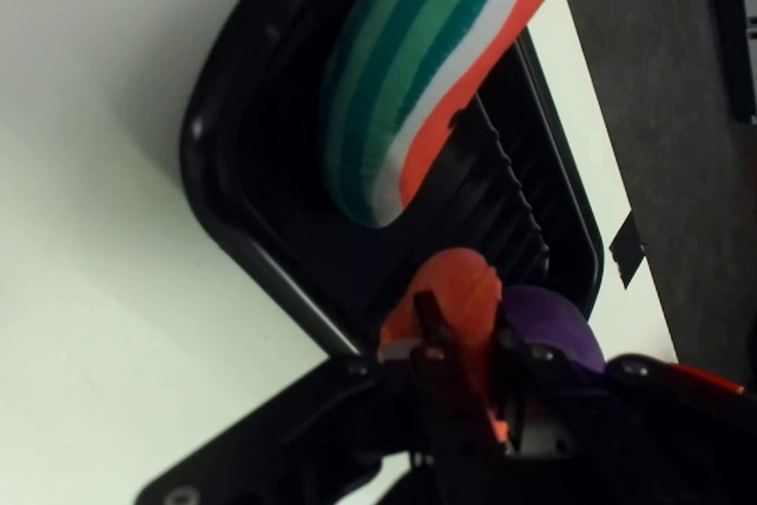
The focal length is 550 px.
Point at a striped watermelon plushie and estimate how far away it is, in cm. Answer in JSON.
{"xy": [427, 38], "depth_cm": 15.4}
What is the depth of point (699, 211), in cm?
265.8
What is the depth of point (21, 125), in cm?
15.0
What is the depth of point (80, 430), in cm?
17.9
